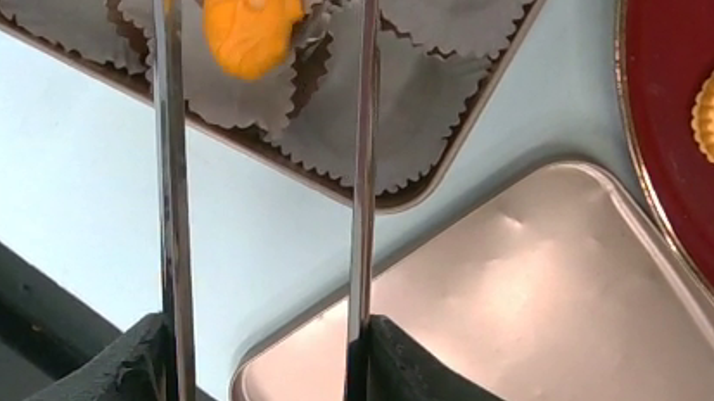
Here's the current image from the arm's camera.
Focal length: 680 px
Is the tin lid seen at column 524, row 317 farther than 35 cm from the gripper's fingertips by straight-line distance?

no

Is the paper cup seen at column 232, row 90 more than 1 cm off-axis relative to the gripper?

yes

